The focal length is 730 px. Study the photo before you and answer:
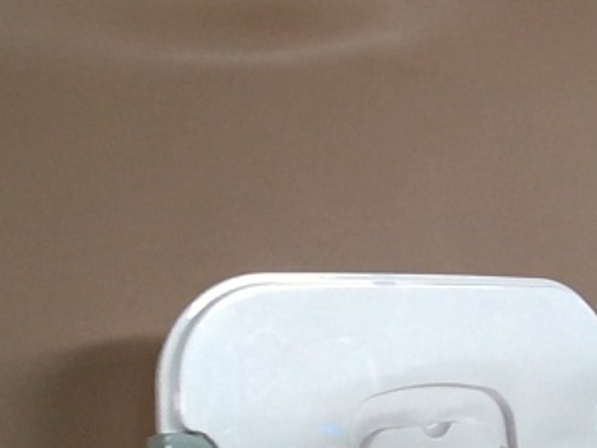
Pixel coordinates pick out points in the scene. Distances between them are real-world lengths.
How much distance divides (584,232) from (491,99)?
168mm

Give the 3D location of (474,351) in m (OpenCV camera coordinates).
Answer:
(0.115, 0.083, 0.457)

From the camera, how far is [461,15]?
728mm

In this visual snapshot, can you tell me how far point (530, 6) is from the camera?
2.522 feet

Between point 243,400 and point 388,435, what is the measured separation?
0.092 m

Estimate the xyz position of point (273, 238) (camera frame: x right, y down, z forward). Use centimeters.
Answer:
(-1.9, 1.2, 59.4)

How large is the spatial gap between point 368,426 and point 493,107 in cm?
41.0

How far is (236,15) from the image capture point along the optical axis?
63.3 centimetres

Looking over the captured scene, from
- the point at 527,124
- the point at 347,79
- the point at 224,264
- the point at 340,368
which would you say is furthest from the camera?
the point at 527,124

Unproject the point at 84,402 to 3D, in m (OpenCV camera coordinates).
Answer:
(-0.146, 0.123, 0.511)

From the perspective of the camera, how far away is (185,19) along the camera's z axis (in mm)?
615

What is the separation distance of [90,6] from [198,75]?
0.091 metres

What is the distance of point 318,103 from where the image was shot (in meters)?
0.641

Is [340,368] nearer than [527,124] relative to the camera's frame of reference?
Yes

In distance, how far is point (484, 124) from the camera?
70.7 cm

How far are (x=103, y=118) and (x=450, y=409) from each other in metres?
0.332

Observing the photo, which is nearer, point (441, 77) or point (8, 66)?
point (8, 66)

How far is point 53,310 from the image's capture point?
520 millimetres

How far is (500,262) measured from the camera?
67.2 centimetres

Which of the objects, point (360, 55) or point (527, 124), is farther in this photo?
point (527, 124)

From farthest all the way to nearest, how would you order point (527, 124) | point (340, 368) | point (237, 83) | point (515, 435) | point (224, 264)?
1. point (527, 124)
2. point (237, 83)
3. point (224, 264)
4. point (515, 435)
5. point (340, 368)

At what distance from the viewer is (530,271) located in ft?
2.242

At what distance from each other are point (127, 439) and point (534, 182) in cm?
45.2
